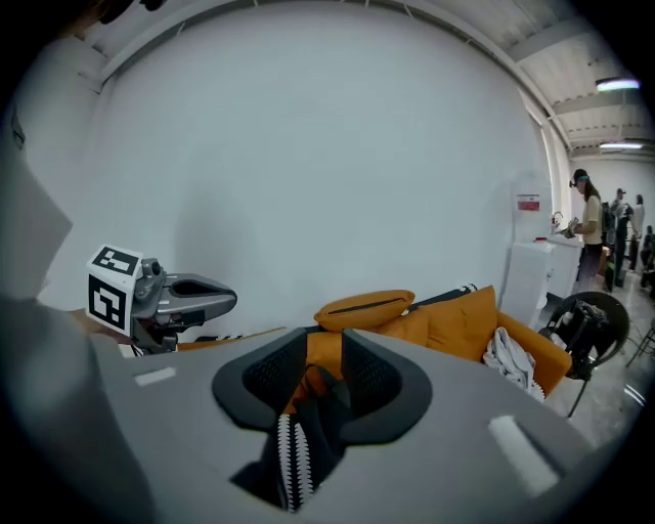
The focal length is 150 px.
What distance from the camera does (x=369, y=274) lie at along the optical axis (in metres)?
0.63

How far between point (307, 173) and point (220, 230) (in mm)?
402

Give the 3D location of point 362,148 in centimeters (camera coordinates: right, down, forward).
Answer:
(13.9, -42.7, 52.0)

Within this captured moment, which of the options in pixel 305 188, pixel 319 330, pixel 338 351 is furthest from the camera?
pixel 319 330

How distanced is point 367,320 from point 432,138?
0.85 meters

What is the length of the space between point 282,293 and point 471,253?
991mm

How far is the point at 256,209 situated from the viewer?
532 millimetres

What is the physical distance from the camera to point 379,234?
0.60 m

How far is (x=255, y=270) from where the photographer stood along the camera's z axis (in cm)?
58.2

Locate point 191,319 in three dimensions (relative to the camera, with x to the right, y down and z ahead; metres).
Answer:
(-0.177, 0.080, 0.157)

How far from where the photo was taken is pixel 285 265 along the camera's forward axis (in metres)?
0.59

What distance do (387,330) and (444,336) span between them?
0.26m

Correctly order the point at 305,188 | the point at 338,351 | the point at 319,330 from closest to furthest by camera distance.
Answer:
the point at 338,351, the point at 305,188, the point at 319,330

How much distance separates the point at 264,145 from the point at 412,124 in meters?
0.64

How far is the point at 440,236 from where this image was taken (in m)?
0.63

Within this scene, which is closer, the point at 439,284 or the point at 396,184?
the point at 396,184

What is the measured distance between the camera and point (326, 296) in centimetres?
63.3

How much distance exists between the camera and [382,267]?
631mm

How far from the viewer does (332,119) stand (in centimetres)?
48.1

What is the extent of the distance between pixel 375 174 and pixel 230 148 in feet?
1.88

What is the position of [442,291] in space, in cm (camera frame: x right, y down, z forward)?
(61.0, 17.2, 69.6)

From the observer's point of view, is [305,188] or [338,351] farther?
[305,188]

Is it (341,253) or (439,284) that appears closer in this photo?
(341,253)
